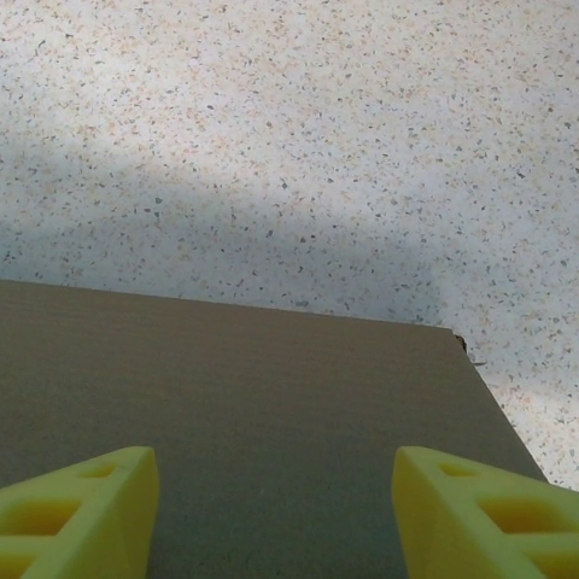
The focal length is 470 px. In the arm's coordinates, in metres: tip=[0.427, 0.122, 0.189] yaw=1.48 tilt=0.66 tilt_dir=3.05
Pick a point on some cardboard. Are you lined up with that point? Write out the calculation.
Cardboard: pixel (274, 415)
Where the gripper would land if lowered straight down: (273, 455)
Gap right in the image ≈ 0.000 m
Gap up in the image ≈ 0.009 m
Image right, in the arm's axes = (cos(yaw), sin(yaw)) = (cos(1.48), sin(1.48)) = (0.091, 0.996)
Image up, in the arm's axes = (-sin(yaw), cos(yaw)) = (-0.996, 0.091)
Move = gap right · image right + gap up · image up = 0.000 · (0.091, 0.996) + 0.009 · (-0.996, 0.091) = (-0.009, 0.001) m
Goal = tip + move = (0.427, 0.122) + (-0.009, 0.001) = (0.418, 0.123) m
Distance to move = √((-0.009)² + 0.001²) = 0.009 m
Lined up (within 0.02 m)? 0.009 < 0.02, so yes
